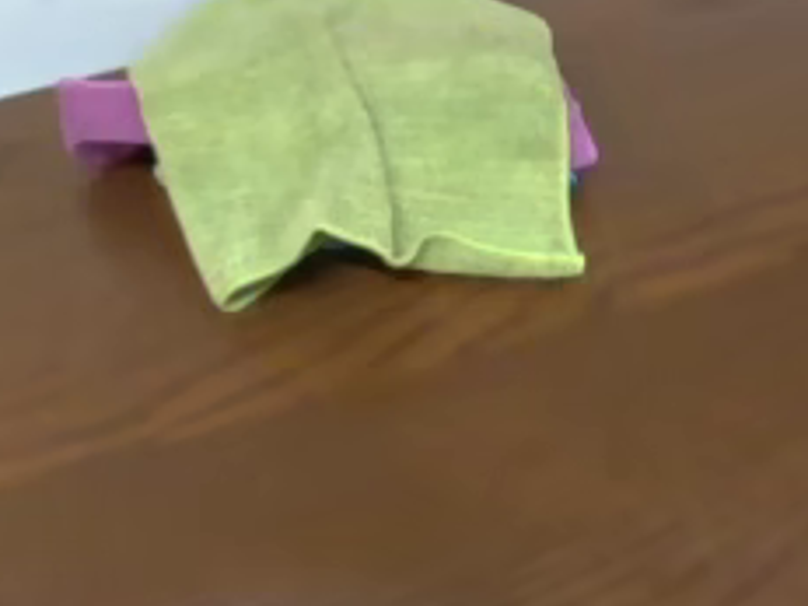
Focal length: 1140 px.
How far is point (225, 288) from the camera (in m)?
0.550
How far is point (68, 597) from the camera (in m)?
0.456
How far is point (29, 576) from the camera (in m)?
0.466
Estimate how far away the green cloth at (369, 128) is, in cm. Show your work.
True size ≈ 21.1 cm
Edge pixels: (160, 150), (563, 109)
Apparent size = √((563 − 160)² + (150 − 109)²) = 405 px
Distance from the camera = focal length × true size / apparent size = 1140 × 21.1 / 405 = 59.4 cm
